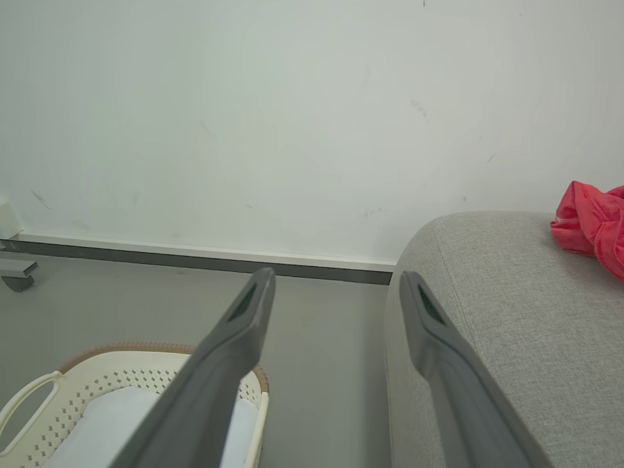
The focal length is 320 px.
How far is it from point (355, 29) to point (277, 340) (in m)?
0.611

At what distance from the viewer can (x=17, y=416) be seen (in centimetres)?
53.0

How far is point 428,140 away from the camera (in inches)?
24.81

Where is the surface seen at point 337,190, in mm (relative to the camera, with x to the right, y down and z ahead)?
(56, -96, 716)

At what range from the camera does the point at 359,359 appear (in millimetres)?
625

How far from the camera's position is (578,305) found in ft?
0.815

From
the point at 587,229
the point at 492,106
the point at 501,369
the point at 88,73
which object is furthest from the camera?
the point at 88,73

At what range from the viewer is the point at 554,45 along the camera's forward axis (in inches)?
20.30

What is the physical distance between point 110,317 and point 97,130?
1.355 feet

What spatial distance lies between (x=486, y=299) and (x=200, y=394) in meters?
0.295

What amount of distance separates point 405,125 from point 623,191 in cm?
39.5

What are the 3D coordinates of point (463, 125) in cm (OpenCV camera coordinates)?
(29.3, -21.2, 60.5)

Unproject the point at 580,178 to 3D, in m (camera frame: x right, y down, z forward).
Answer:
(0.558, -0.119, 0.608)

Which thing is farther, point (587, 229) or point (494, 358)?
point (587, 229)

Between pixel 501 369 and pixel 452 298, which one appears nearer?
pixel 501 369

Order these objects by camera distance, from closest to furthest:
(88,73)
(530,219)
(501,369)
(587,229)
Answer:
(501,369) → (587,229) → (530,219) → (88,73)

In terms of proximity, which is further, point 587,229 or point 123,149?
point 123,149

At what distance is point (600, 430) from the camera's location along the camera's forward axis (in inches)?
6.54

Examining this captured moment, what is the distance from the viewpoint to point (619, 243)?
0.245 m

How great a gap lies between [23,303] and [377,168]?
34.96 inches

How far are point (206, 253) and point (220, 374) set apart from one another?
818mm

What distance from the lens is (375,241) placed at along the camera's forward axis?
2.516ft

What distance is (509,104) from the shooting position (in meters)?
0.573
